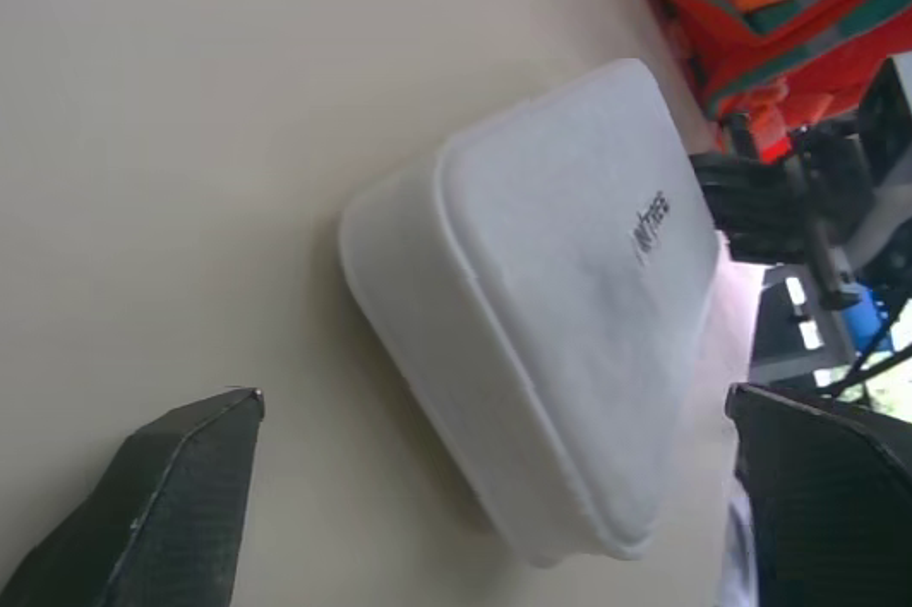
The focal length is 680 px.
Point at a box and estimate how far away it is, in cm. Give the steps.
Location: (558, 309)
Edges: (475, 126), (657, 514)
Apparent span = sqrt((657 - 475)**2 + (514 - 126)**2) = 429 px
Physical span ~ 7.7 cm
Distance = focal length * physical span / apparent span = 680 * 7.7 / 429 = 12.2 cm
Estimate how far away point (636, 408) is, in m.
0.130
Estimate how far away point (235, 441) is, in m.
0.085
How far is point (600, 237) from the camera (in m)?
0.142
